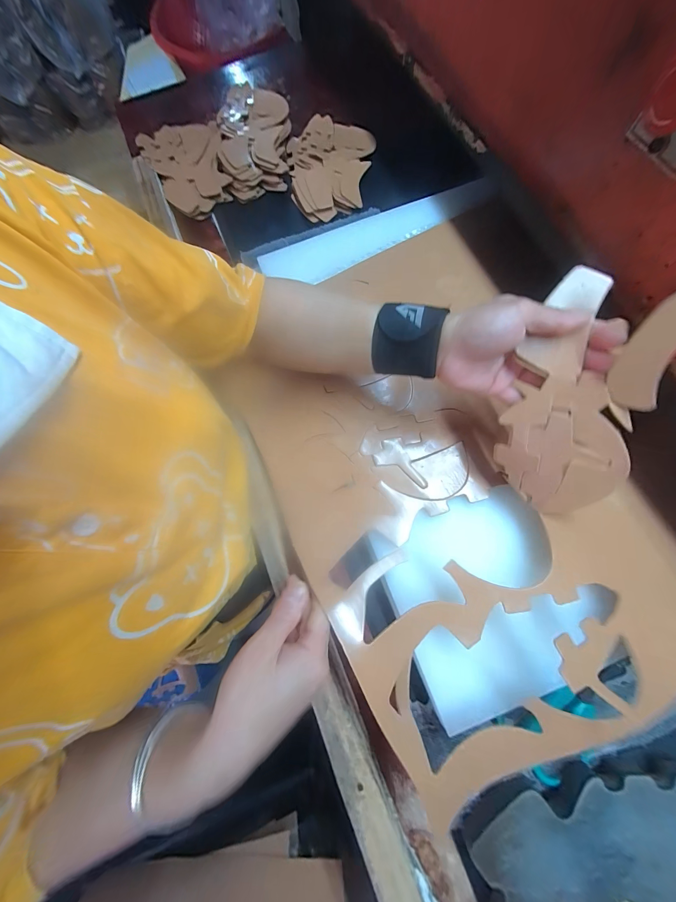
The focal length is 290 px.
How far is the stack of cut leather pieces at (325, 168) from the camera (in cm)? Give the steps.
Endpoints: (326, 115), (326, 223)
Actual span ~ 18.0 cm
Span in pixels = 223 - 115 = 108 px
Depth = focal length * actual span / span in pixels = 290 * 18.0 / 108 = 48.3 cm
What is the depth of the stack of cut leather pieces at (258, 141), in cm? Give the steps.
Endpoints: (246, 82), (248, 200)
Actual span ~ 19.9 cm
Span in pixels = sqrt((248 - 246)**2 + (200 - 82)**2) = 118 px
Depth = focal length * actual span / span in pixels = 290 * 19.9 / 118 = 48.9 cm
